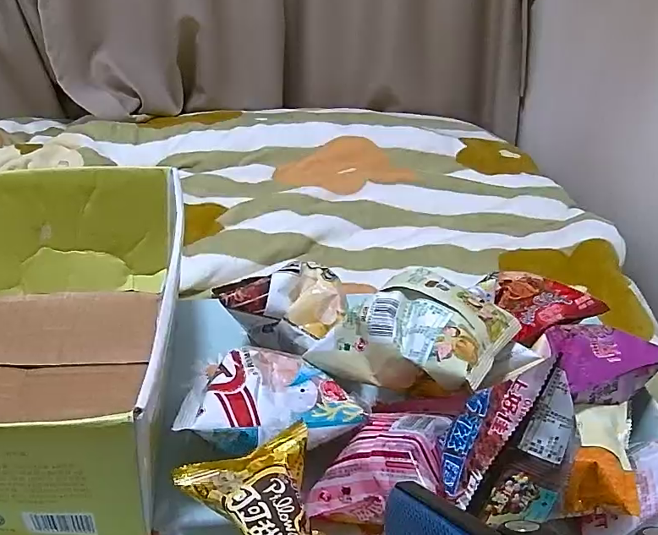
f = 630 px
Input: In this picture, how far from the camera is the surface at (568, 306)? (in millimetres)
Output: Roughly 510 mm from the viewpoint.
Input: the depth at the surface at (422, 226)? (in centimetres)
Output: 111 cm.
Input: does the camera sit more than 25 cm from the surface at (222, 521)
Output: yes
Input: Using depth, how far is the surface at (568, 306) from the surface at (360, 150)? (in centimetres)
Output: Just about 84 cm.
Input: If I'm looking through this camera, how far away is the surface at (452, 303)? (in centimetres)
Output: About 42 cm.
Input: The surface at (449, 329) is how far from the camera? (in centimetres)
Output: I'd estimate 39 cm.
